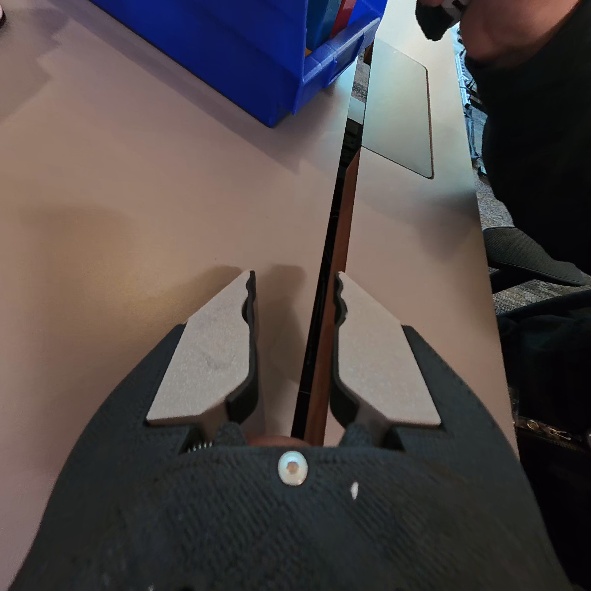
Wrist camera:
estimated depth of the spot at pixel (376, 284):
8.0in
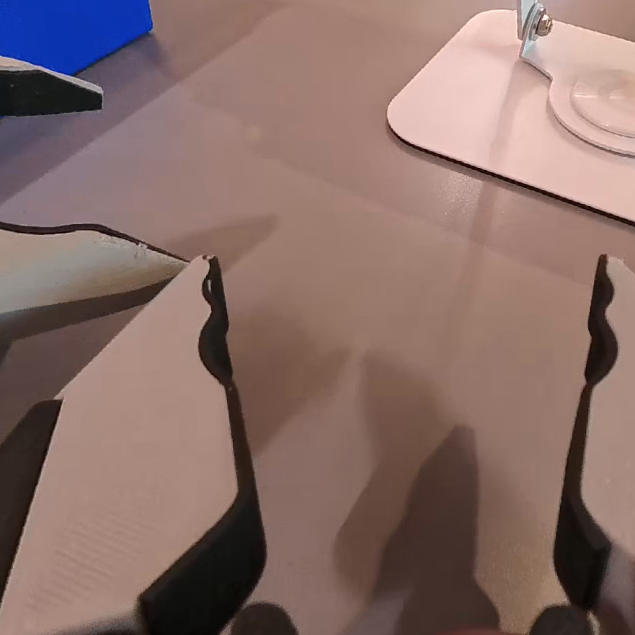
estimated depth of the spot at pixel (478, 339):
8.4in
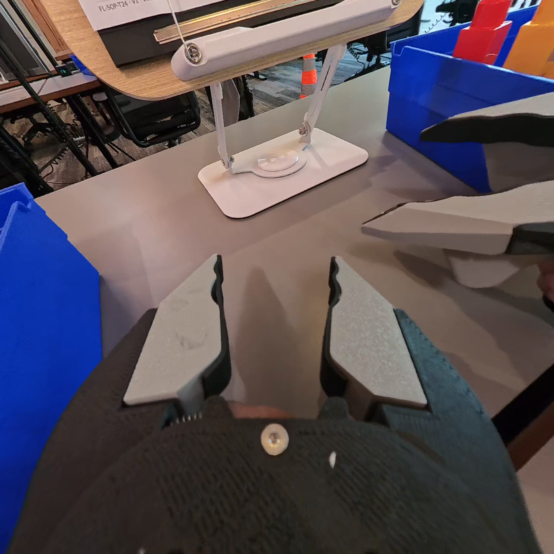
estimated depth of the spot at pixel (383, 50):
86.6in
